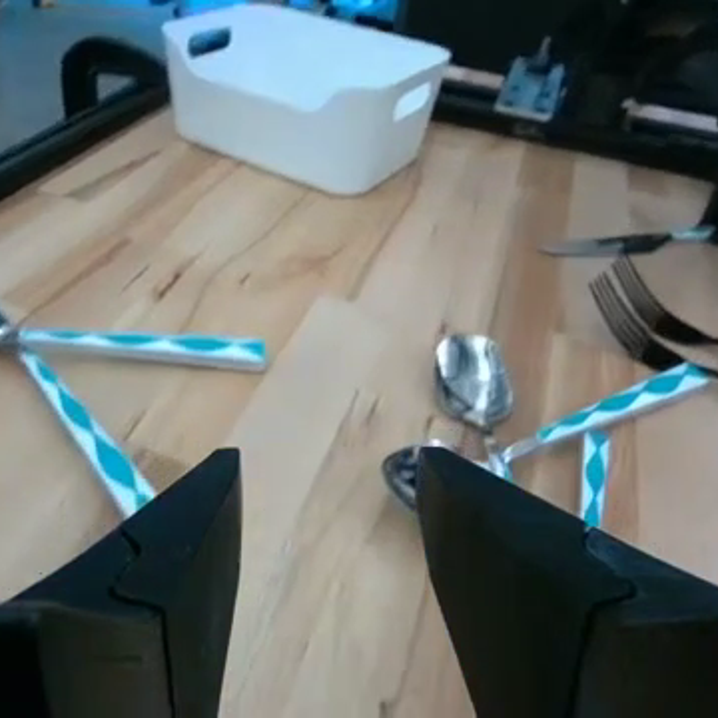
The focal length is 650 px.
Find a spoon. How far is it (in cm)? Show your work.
Pixel: (471, 377)
Endpoints: (443, 406), (511, 406)
Size in pixels = 511 - 443 = 68 px
Actual size: about 3.1 cm
Depth = focal length * actual size / size in pixels = 650 * 3.1 / 68 = 29.6 cm
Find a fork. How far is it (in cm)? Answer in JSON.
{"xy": [645, 348], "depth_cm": 35.7}
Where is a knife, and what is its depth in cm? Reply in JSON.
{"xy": [667, 238], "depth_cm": 46.0}
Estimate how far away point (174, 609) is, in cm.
6.0
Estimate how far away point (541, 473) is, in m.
0.284
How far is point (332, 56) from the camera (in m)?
0.503
